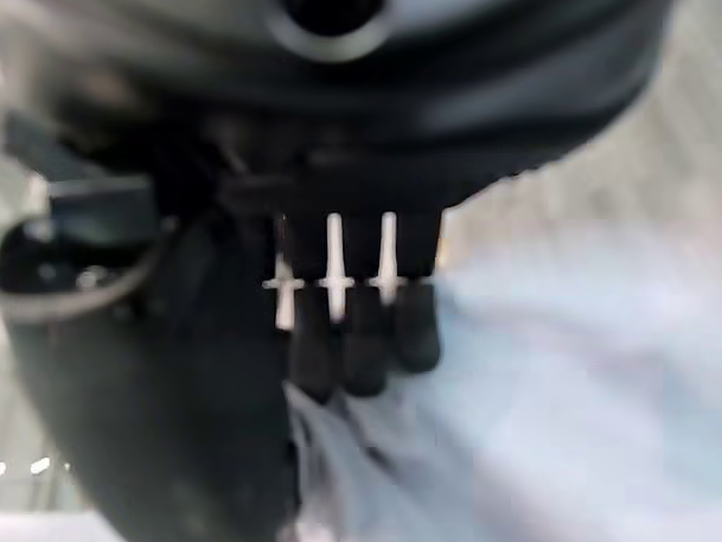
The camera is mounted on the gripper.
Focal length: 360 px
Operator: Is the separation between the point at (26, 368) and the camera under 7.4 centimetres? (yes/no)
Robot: yes
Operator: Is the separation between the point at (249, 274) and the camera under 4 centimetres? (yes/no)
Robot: no
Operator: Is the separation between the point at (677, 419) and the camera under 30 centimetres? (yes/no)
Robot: yes
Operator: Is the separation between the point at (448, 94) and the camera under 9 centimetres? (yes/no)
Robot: yes
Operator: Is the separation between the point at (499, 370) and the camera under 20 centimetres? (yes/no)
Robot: yes
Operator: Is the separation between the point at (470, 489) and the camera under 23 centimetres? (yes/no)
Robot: yes
